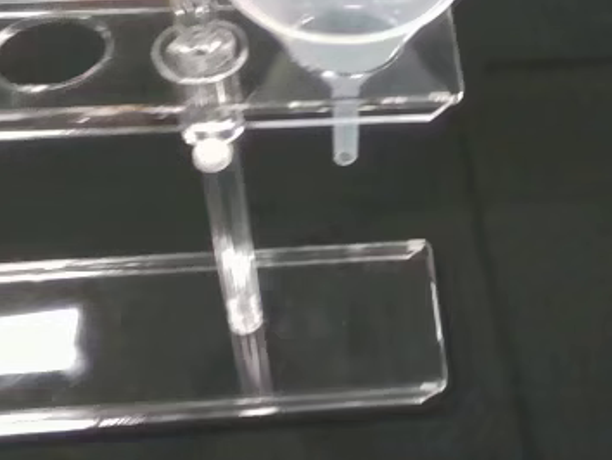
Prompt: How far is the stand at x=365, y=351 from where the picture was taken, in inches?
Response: 21.1 inches.

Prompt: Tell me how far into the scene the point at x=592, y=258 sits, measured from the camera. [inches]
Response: That's 22.4 inches.

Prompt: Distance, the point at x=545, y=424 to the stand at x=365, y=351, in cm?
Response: My estimate is 9.6 centimetres.

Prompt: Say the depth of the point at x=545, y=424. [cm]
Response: I'd say 50.3 centimetres.

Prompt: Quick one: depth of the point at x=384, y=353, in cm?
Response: Approximately 53.4 centimetres.

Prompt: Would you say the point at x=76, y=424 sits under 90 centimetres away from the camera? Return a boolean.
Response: True

